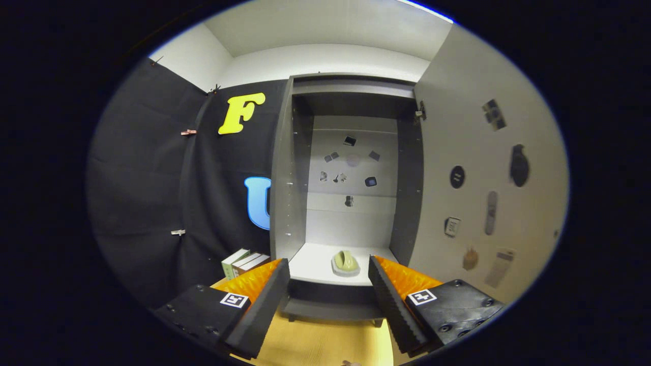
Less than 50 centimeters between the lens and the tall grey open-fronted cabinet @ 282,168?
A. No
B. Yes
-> B
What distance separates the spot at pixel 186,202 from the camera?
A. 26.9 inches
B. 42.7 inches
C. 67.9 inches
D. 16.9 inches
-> A
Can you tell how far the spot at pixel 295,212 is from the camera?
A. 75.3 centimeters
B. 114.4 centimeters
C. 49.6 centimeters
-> C
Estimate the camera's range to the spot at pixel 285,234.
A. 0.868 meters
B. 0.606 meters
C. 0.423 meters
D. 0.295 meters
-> C
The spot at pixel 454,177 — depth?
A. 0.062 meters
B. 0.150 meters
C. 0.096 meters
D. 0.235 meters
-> D
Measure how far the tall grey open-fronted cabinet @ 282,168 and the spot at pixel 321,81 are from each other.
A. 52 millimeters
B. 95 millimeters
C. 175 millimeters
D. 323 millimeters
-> D
